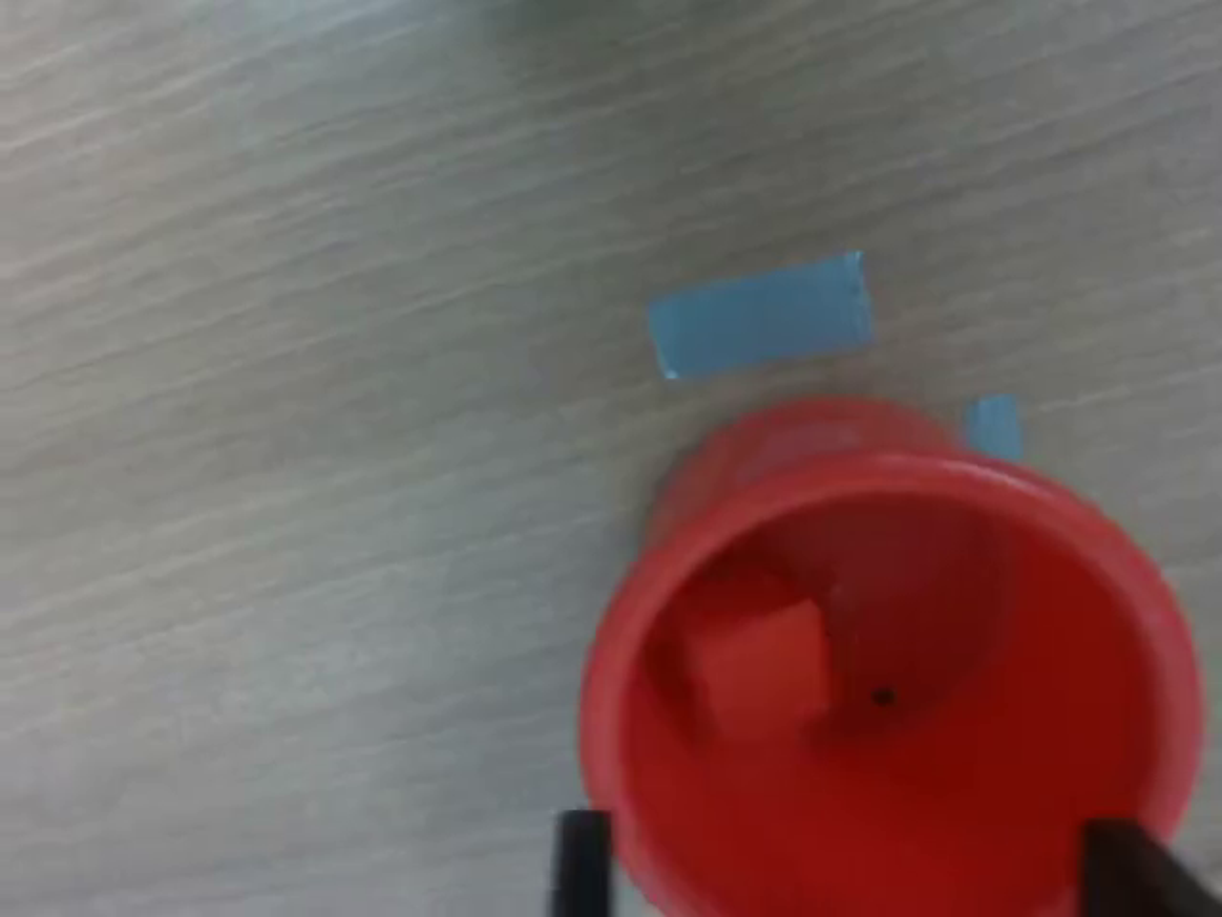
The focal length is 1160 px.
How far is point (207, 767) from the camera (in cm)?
27.5
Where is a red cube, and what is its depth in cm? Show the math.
Location: (760, 667)
Edge pixels: (698, 693), (828, 659)
Span in pixels = √((828 - 698)² + (693 - 659)²) = 134 px
Real span ≈ 2.6 cm
Depth = focal length · real span / span in pixels = 1160 · 2.6 / 134 = 22.5 cm
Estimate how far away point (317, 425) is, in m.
0.25
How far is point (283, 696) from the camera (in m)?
0.27
